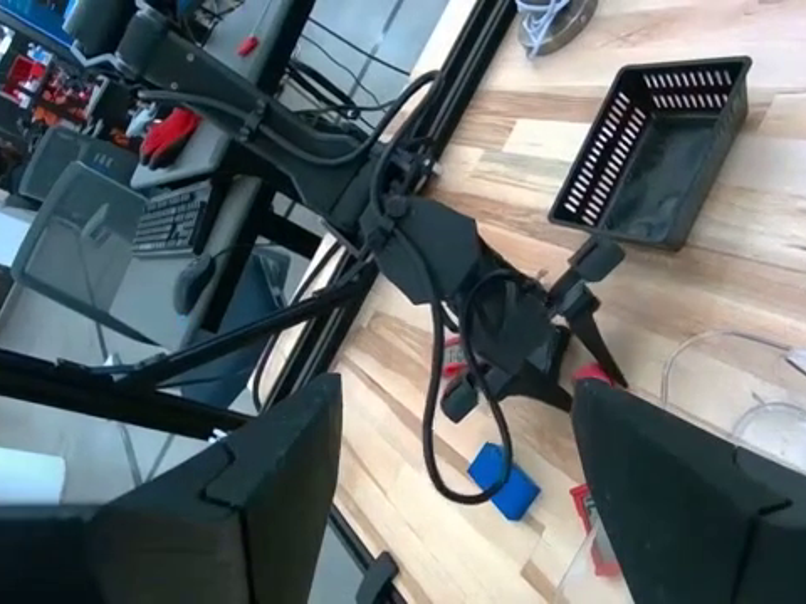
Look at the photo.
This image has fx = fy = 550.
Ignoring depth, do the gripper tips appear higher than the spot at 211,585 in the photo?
yes

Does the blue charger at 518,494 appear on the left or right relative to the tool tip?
right

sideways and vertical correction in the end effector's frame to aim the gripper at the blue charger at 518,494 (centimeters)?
7.9 cm to the right, 24.9 cm down

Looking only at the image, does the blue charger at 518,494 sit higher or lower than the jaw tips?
lower

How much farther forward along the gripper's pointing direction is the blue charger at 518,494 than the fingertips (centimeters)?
roughly 27.0 cm

